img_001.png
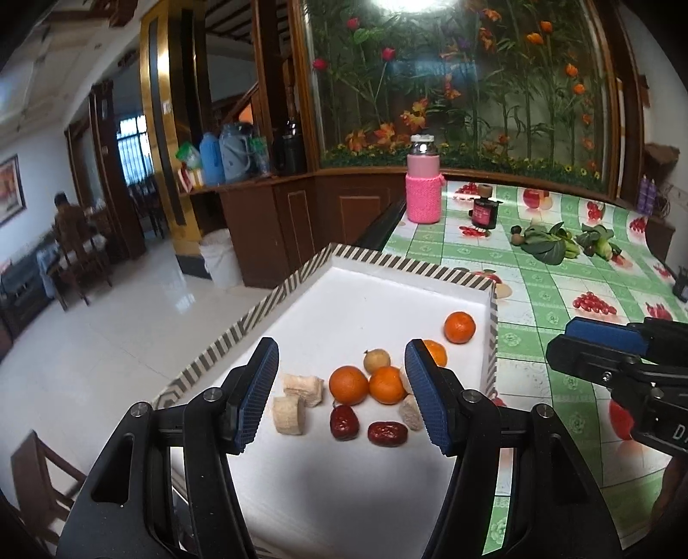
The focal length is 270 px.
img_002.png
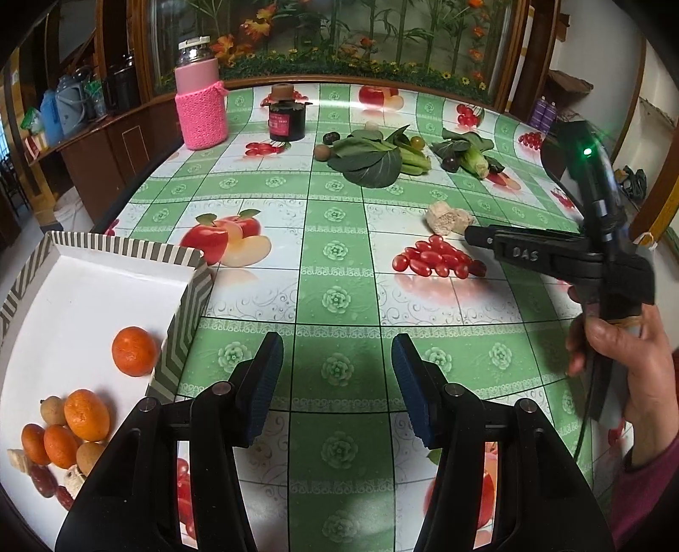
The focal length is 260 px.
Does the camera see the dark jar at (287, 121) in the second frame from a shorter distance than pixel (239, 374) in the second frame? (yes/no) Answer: No.
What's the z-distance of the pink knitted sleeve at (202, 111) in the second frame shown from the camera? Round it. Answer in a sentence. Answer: The pink knitted sleeve at (202, 111) in the second frame shown sits about 11 inches away.
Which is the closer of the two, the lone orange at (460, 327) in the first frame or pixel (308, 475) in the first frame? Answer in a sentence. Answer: It's pixel (308, 475) in the first frame.
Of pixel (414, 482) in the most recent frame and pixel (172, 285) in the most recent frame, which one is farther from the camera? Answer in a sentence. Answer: Pixel (172, 285) in the most recent frame sits farther back.
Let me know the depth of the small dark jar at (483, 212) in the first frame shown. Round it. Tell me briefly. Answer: 19 inches from the camera.
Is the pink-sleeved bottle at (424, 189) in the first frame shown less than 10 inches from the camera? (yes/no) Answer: No.
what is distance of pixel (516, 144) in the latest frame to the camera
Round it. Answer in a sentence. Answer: That's 18 inches.
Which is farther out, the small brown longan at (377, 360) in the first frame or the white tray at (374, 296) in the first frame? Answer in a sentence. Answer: The white tray sits farther back.
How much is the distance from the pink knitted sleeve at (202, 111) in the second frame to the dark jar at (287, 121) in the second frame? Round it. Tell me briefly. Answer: Estimated: 5 inches.
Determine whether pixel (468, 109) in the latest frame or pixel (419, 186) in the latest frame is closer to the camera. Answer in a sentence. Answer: That would be pixel (419, 186) in the latest frame.
